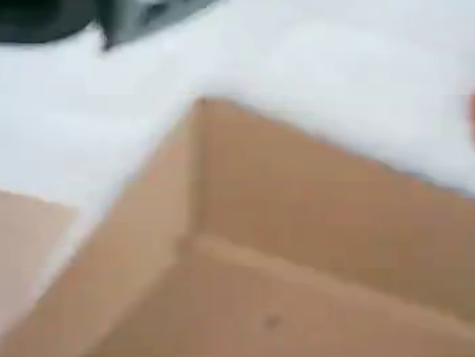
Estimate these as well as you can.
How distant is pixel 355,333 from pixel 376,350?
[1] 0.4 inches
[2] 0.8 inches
2

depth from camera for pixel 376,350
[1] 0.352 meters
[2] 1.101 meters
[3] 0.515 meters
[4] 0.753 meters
1

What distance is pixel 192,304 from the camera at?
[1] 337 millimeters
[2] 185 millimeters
1

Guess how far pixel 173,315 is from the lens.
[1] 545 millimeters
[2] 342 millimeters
2

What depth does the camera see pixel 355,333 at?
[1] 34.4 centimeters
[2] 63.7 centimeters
1

